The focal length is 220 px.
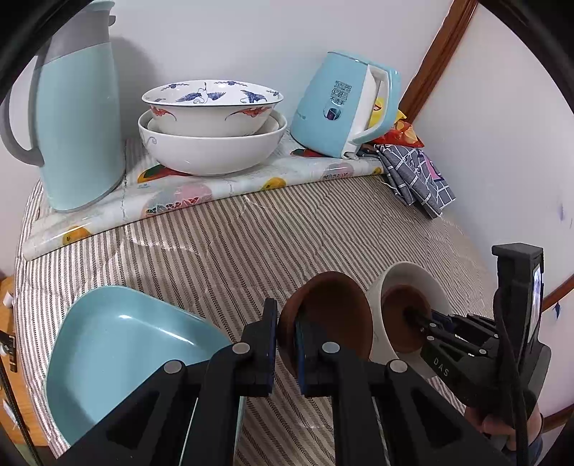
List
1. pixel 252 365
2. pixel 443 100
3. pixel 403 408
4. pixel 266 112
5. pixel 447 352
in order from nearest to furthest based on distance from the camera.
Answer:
pixel 403 408 < pixel 252 365 < pixel 447 352 < pixel 266 112 < pixel 443 100

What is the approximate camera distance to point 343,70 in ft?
0.872

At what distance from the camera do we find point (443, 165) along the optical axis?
22.05 inches

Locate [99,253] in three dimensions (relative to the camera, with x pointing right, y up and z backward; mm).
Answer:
(-186, -5, -165)

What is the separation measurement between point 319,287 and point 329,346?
0.161ft

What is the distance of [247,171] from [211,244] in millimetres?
110

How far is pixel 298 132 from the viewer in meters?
0.372

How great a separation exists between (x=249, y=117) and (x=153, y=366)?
246 millimetres

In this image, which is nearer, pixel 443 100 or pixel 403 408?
pixel 403 408

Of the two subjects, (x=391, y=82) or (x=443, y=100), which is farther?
(x=443, y=100)

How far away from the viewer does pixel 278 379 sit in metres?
0.163

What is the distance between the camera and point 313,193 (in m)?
0.314

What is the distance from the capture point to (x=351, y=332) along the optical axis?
126 millimetres

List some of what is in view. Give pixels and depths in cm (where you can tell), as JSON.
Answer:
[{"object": "fruit-print mat", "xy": [215, 186], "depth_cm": 23.2}, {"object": "blue kettle", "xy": [344, 104], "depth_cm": 30.0}, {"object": "brown bowl", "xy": [330, 315], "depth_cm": 13.0}, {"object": "light blue plate", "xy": [118, 351], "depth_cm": 12.0}, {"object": "blue thermos jug", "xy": [75, 118]}]

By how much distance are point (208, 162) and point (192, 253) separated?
3.72 inches

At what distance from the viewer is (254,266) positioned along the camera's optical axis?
21.8 cm

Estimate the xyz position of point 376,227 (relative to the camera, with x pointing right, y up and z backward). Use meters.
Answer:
(0.145, 0.033, -0.320)

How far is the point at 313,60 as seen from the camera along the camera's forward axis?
0.316 metres
